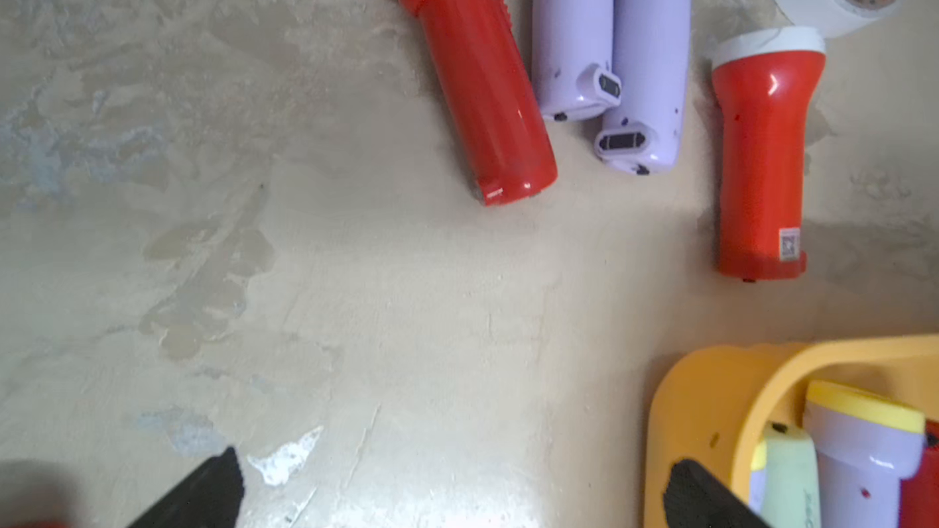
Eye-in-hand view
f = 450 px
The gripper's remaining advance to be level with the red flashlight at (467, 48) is 0.137 m.
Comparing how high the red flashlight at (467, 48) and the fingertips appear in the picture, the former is higher.
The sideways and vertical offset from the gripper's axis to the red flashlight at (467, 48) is 0.003 m to the right and 0.069 m up.
